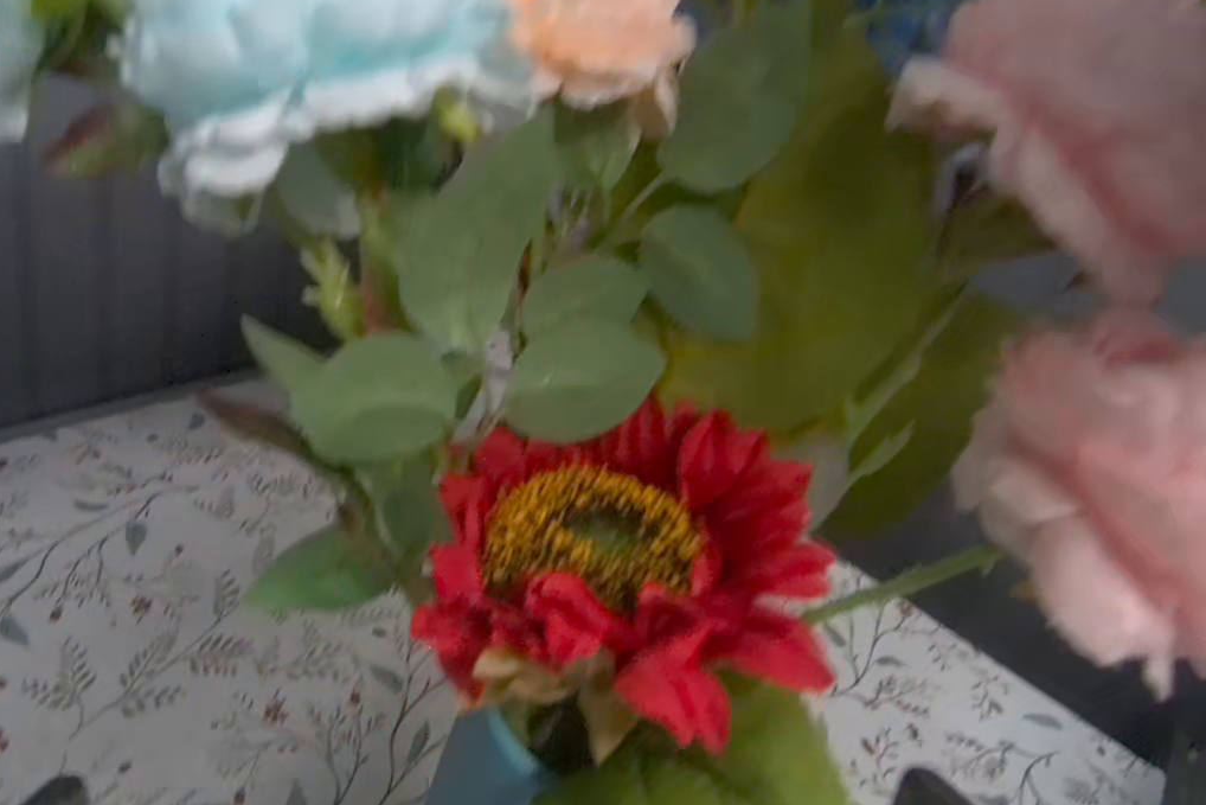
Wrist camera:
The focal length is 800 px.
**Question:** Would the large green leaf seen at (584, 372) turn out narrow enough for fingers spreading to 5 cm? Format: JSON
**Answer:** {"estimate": true}

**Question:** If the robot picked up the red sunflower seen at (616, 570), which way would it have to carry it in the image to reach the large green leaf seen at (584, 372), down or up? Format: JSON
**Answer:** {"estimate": "up"}

